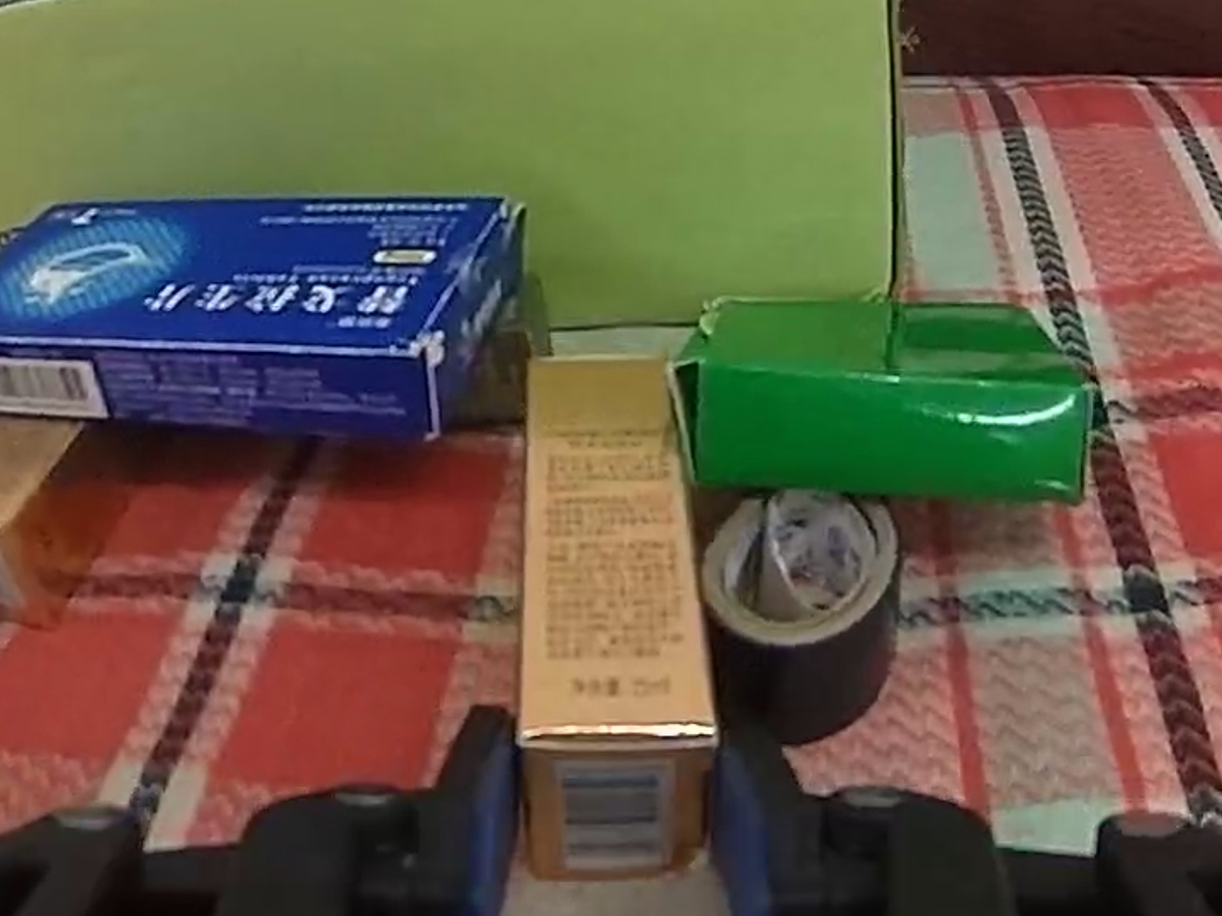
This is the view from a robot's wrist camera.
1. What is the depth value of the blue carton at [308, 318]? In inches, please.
8.1 in
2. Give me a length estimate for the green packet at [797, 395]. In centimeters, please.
6.4 cm
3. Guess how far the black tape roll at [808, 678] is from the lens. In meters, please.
0.170 m
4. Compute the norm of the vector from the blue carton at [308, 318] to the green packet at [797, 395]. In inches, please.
3.2 in
